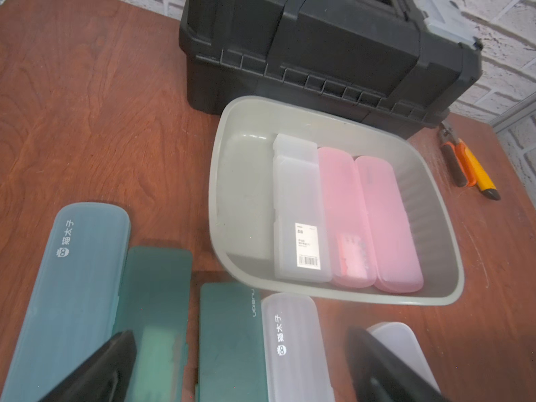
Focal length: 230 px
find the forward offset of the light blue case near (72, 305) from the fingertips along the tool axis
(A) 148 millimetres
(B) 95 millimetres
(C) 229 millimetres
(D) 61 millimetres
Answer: B
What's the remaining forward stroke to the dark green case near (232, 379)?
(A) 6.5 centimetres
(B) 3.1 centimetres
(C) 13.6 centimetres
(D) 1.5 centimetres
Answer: A
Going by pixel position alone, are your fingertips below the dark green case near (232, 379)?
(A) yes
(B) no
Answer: B
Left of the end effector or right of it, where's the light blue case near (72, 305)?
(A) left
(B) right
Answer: A
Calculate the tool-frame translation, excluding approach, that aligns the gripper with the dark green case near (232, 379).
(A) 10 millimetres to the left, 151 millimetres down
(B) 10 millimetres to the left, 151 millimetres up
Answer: A
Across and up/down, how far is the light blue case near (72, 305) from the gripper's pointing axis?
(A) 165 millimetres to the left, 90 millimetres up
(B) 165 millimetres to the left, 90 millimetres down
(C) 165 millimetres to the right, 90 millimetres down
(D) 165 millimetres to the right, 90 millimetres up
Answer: B
